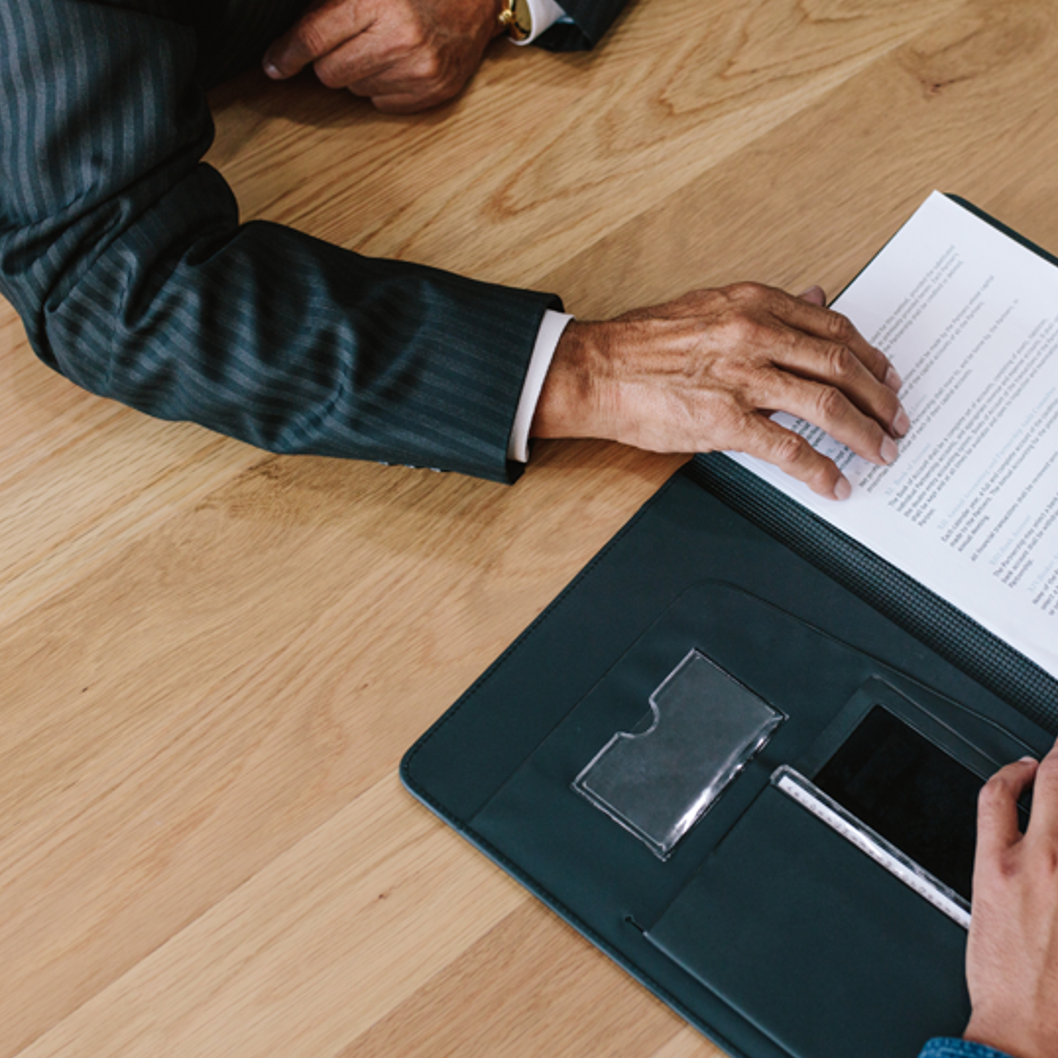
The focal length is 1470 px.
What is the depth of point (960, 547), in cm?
78.7
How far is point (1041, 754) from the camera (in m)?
0.76
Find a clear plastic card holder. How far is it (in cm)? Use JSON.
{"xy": [679, 754], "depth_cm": 74.7}
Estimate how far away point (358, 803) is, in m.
0.74
